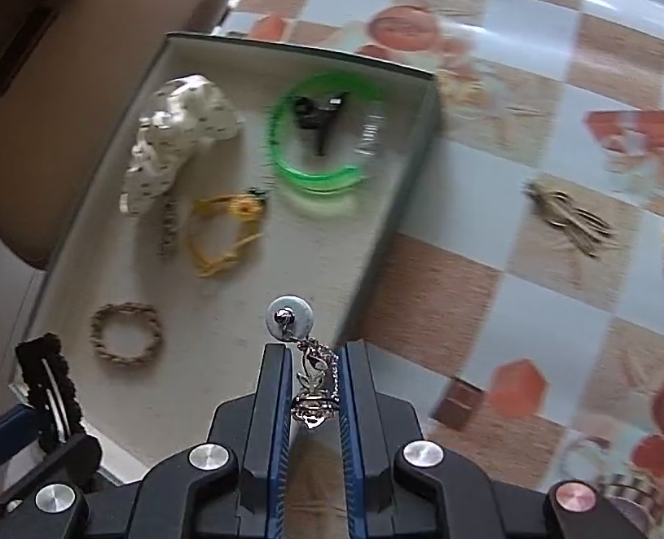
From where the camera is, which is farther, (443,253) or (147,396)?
(147,396)

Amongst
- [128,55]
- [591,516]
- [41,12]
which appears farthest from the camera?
[41,12]

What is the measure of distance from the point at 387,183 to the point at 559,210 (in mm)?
101

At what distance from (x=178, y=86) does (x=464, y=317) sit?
22.6cm

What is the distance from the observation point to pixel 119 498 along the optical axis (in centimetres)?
7.4

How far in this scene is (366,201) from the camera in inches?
11.42

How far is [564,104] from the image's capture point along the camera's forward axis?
0.270m

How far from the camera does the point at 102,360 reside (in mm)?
319

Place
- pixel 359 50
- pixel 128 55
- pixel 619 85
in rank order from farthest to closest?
pixel 128 55 > pixel 359 50 > pixel 619 85

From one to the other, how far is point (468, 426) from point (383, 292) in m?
0.088

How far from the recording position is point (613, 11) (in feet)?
0.883

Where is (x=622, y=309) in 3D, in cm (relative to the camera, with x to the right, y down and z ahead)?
(15.6, 2.4, 23.7)

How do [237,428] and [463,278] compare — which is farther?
[463,278]

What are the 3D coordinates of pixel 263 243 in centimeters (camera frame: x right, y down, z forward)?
(-4.1, -1.6, 30.1)

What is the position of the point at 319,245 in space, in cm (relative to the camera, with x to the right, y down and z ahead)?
(-0.7, -1.4, 29.2)

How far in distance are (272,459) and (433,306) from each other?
196 millimetres

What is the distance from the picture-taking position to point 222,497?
0.077m

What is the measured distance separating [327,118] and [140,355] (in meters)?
0.192

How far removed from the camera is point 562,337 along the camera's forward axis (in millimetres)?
244

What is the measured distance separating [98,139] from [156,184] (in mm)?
326

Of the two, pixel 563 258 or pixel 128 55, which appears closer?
pixel 563 258

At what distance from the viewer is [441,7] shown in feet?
1.011

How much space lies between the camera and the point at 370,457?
0.084 meters
